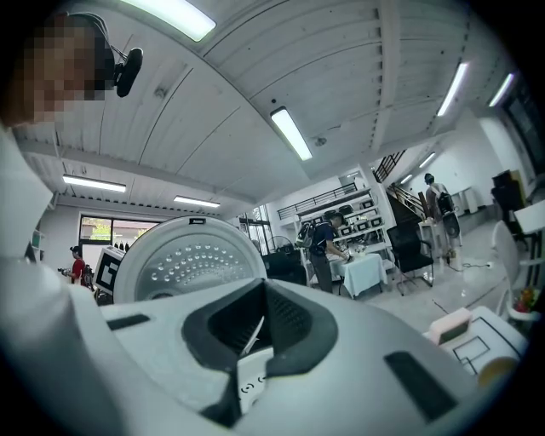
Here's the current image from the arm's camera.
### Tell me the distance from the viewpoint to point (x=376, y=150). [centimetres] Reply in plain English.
The z-distance from the camera to point (x=376, y=150) is 237.7 cm.

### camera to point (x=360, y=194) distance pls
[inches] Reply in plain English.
Point (x=360, y=194) lies at roughly 101.1 in from the camera.

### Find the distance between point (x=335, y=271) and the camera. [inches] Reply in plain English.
Point (x=335, y=271) has a depth from the camera of 76.4 in.

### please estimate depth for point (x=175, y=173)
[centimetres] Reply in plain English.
Point (x=175, y=173) appears at a camera distance of 214.2 cm.

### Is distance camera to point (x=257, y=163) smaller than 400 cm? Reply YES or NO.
YES

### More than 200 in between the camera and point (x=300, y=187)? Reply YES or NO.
NO

